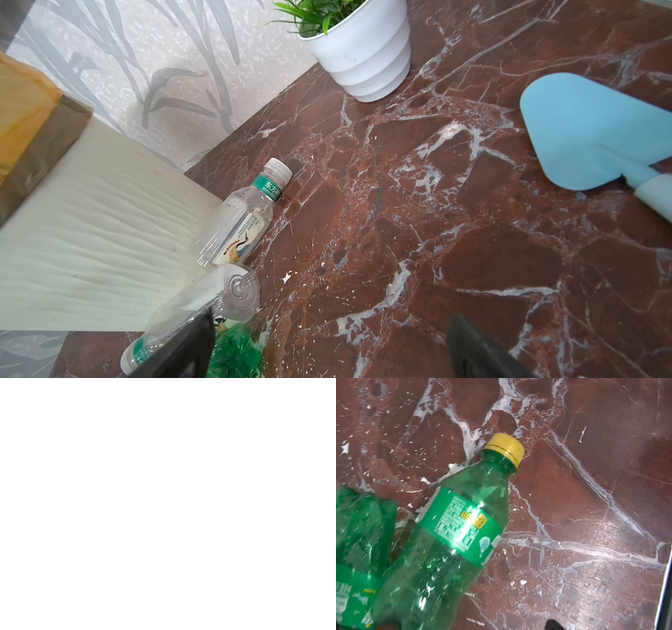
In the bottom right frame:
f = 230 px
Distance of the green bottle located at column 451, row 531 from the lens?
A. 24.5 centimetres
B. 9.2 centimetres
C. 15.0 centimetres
C. 15.0 centimetres
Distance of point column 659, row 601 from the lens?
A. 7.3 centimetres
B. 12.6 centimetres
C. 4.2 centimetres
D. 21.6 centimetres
D. 21.6 centimetres
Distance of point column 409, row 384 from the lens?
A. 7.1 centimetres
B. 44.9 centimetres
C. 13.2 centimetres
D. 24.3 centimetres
D. 24.3 centimetres
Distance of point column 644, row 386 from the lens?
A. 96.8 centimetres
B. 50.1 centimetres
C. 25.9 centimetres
C. 25.9 centimetres
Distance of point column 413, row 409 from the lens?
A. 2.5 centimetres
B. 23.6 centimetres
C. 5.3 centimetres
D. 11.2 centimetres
B. 23.6 centimetres
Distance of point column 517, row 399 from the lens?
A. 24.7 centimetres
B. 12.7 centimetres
A. 24.7 centimetres
